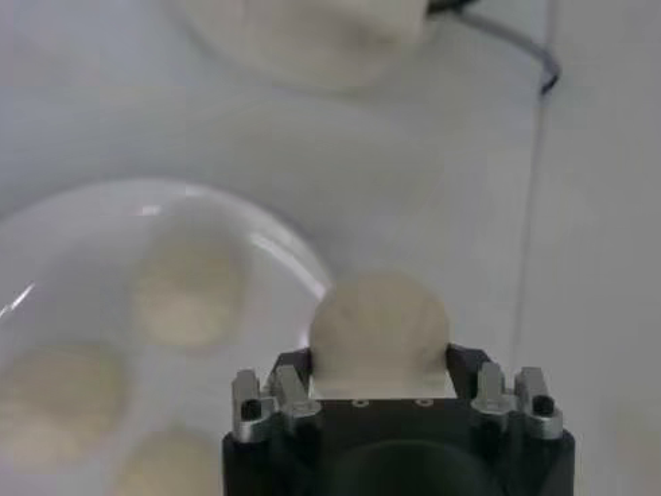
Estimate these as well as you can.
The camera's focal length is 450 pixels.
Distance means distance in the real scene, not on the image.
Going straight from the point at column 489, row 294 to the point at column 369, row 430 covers 14.1 inches.
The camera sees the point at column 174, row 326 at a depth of 14.1 inches.
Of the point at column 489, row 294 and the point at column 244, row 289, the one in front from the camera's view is the point at column 244, row 289.
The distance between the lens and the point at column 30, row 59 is 13.6 inches.
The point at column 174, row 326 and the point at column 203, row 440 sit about 3.7 inches from each other.
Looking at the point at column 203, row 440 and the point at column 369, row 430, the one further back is the point at column 203, row 440.
